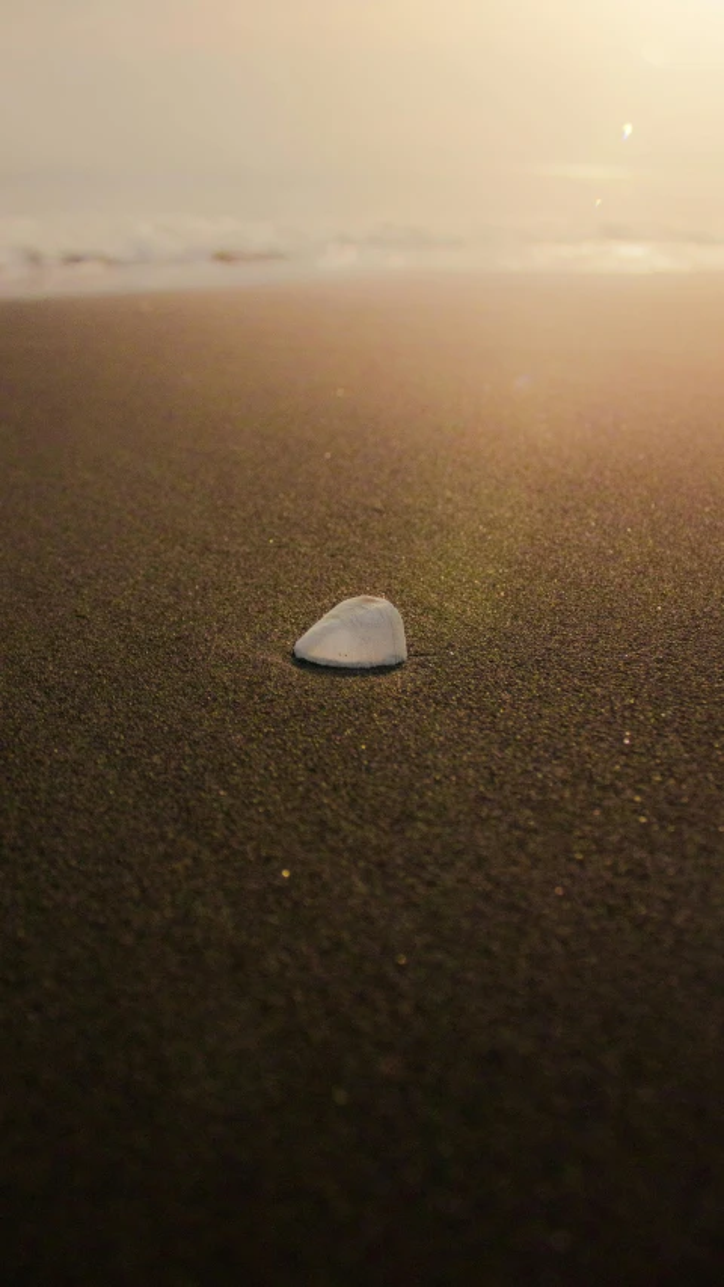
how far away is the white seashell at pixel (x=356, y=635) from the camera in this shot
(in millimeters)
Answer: Around 429 mm
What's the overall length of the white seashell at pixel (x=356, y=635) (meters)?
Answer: Around 0.037 m
